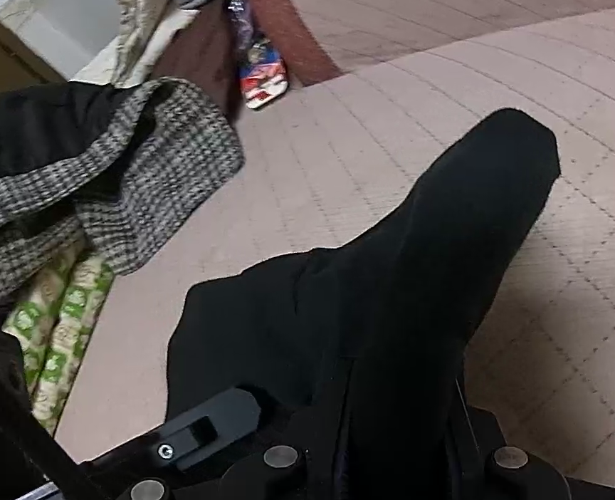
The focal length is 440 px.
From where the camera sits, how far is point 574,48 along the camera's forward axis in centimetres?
26.5

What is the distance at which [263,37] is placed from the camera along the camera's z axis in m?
0.56

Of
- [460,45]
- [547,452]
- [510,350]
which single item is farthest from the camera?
[460,45]

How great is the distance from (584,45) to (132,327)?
524mm

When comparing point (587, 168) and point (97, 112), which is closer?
point (587, 168)

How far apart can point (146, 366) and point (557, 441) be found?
37.2 cm

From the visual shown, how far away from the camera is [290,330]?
0.505 ft

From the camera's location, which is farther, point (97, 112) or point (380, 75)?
point (97, 112)

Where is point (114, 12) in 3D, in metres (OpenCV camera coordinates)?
(-0.517, -0.589, 0.915)

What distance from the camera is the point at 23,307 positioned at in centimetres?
48.6

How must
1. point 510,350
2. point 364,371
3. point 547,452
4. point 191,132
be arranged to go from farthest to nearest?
point 191,132 → point 510,350 → point 547,452 → point 364,371

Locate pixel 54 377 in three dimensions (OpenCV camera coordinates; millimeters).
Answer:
(-348, 164, 501)

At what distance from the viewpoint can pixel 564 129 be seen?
234 mm

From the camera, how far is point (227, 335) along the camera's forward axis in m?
0.17

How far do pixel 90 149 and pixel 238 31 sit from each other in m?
0.25

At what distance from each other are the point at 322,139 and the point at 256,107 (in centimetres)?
18.6

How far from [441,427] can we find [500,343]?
0.13m

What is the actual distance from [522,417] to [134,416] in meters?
0.35

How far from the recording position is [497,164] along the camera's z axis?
0.09 meters

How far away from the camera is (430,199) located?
100 millimetres

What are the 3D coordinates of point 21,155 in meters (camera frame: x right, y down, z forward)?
(-0.376, -0.119, 0.469)

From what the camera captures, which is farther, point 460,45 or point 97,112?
point 97,112

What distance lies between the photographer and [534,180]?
0.09 m
